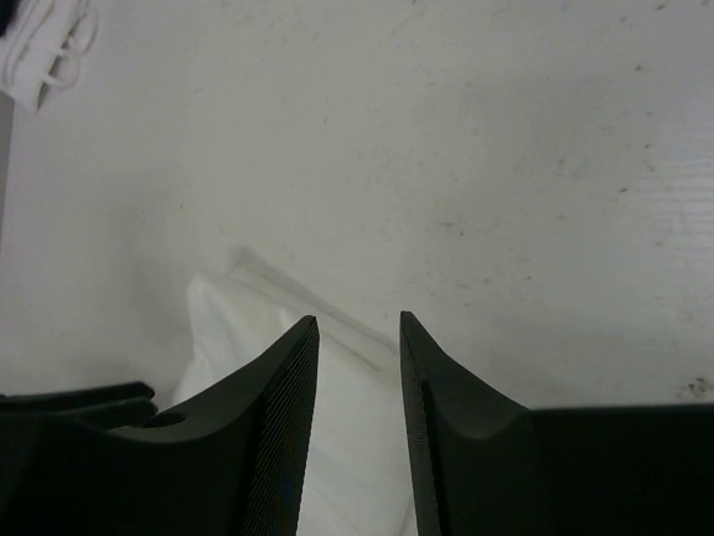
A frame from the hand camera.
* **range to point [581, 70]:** 192mm.
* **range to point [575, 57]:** 194mm.
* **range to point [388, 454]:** 240mm.
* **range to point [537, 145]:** 202mm.
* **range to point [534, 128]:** 203mm.
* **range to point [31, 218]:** 554mm.
